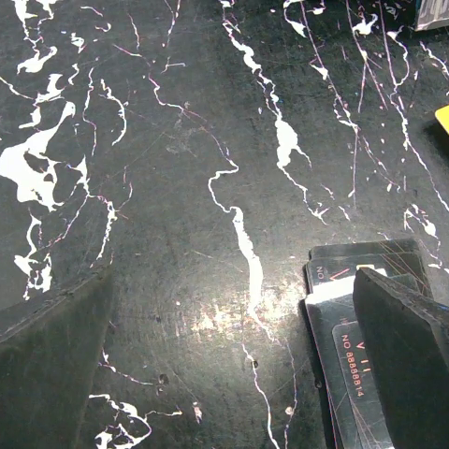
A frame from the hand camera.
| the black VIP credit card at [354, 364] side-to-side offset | Right by 5.1cm. |
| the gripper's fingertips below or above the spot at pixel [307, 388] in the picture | Above. |
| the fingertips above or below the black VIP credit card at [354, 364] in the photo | Above. |
